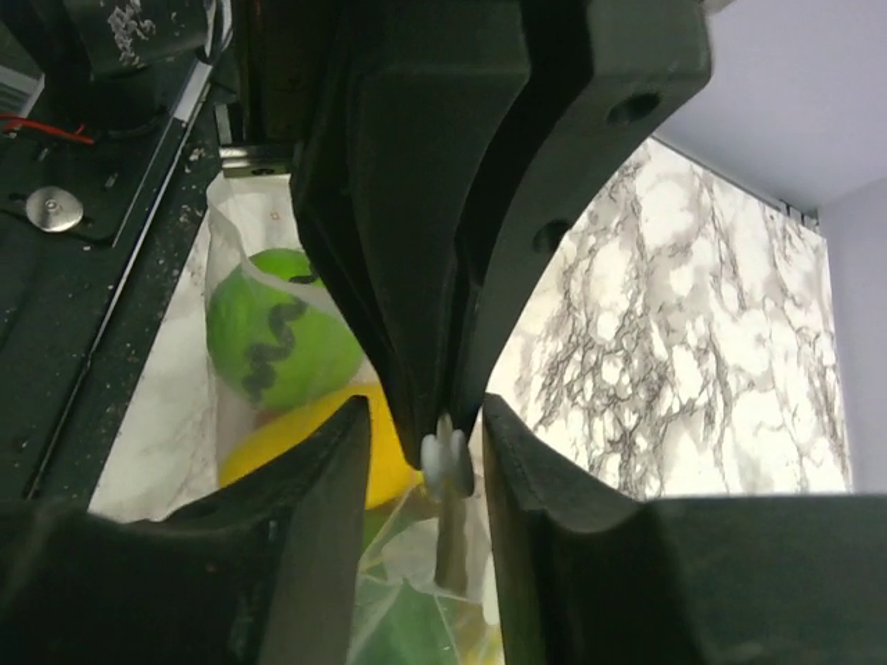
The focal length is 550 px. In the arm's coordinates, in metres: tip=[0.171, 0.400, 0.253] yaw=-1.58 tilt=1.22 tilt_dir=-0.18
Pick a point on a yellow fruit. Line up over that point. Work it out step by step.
Yellow fruit: pixel (282, 430)
Where the gripper would land: (424, 407)
Offset right in the image ≈ -0.020 m
Offset up in the image ≈ 0.007 m (measured parallel to the ground, though from here the point appears below the landing spot)
Image right, in the arm's axes = (cos(yaw), sin(yaw)) = (cos(-1.58), sin(-1.58)) = (-0.009, -1.000)
Image up, in the arm's axes = (-sin(yaw), cos(yaw)) = (1.000, -0.009)
Move = offset right × image right + offset up × image up = -0.020 × (-0.009, -1.000) + 0.007 × (1.000, -0.009) = (0.007, 0.020) m
Target = tip + move = (0.171, 0.400) + (0.007, 0.020) = (0.178, 0.420) m
Distance to move = √(0.007² + 0.020²) = 0.021 m
Lined up already (within 0.02 m)? 0.021 ≥ 0.02, so no
